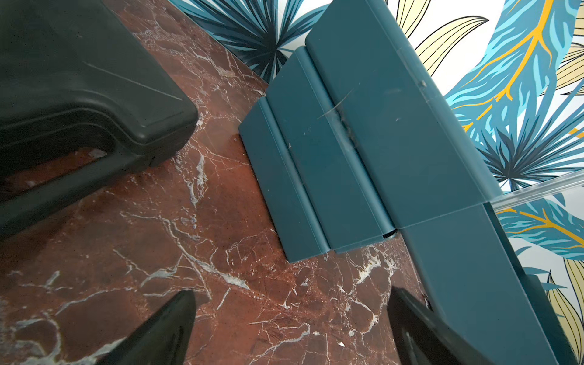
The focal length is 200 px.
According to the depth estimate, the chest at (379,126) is 0.177 meters from the camera.
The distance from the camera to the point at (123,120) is 0.157 meters.
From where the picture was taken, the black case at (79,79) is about 0.146 meters away.
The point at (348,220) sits 0.206 meters from the camera.
